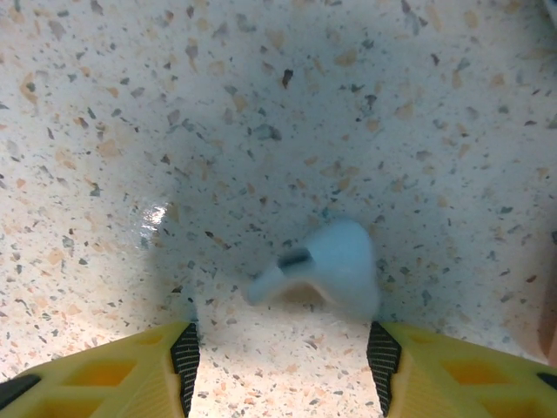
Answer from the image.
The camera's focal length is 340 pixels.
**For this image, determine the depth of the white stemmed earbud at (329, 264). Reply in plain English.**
8 cm or so.

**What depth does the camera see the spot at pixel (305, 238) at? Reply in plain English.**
The camera is 8 cm from the spot at pixel (305, 238).

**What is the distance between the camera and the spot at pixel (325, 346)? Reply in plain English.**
Close to 9 cm.

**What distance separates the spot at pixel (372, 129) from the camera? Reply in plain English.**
The depth is 7 cm.

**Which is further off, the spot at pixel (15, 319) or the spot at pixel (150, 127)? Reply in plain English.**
That would be the spot at pixel (15, 319).

